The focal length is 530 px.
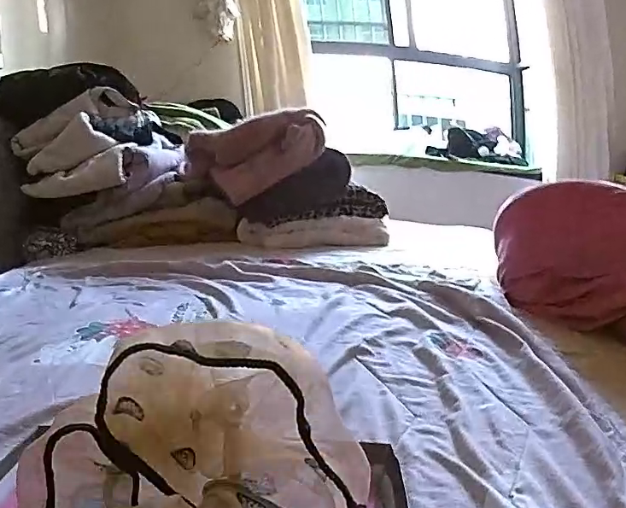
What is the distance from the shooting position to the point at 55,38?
7.117 ft

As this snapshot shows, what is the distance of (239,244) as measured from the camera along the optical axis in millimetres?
1310

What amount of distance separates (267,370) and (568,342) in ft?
2.36

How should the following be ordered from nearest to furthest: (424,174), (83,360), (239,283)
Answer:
(83,360)
(239,283)
(424,174)

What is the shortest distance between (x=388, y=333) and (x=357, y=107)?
3.01 metres

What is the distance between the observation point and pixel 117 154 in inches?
51.44

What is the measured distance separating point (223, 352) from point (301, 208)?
3.972ft

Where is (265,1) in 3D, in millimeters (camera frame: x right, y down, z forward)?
(-149, -1342, 2536)

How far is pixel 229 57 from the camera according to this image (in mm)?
2700

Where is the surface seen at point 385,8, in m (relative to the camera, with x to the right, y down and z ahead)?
(0.597, -1.721, 3.352)

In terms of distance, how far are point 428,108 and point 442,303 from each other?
2.97 m

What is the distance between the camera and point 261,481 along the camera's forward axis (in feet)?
0.34

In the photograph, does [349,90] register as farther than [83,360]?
Yes

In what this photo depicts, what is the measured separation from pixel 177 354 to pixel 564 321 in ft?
2.65

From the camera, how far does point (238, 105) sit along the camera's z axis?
108.72 inches

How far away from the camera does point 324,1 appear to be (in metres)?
3.35

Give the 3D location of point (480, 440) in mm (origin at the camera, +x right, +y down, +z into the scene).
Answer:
(159, 155, 442)

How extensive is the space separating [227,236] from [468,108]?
8.914ft

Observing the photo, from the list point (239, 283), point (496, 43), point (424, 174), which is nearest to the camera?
point (239, 283)

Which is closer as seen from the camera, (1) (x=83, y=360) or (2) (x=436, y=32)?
(1) (x=83, y=360)

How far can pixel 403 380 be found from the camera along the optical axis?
55.9 centimetres

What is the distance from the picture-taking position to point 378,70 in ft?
11.24

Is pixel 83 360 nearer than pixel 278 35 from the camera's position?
Yes
